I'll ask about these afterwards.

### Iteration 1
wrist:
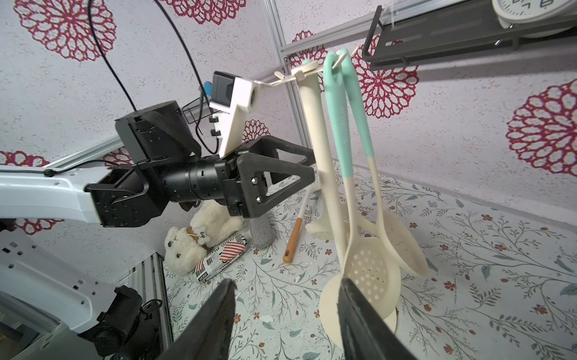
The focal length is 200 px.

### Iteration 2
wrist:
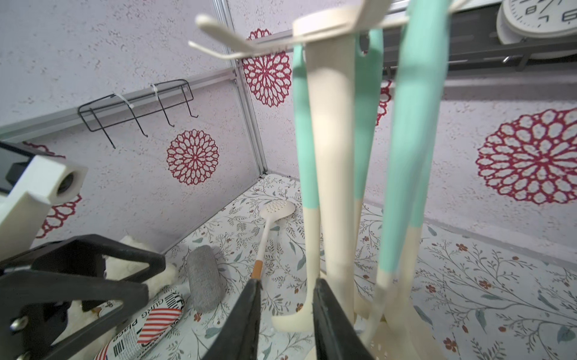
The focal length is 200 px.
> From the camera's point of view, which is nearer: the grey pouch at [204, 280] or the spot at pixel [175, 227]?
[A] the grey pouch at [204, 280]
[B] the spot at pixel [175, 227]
A
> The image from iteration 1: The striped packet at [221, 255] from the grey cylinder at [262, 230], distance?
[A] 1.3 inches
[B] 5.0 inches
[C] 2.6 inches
B
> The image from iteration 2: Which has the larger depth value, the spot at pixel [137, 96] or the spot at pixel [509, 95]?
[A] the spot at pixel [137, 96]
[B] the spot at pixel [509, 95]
A
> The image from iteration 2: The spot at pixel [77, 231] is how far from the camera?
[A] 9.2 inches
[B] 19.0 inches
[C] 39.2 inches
B
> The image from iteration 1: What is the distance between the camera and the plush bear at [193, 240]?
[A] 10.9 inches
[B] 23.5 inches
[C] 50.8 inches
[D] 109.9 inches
B
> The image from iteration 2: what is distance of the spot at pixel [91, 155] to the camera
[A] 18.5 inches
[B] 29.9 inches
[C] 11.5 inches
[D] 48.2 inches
A
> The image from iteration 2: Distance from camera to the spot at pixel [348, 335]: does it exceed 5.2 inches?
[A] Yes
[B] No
B
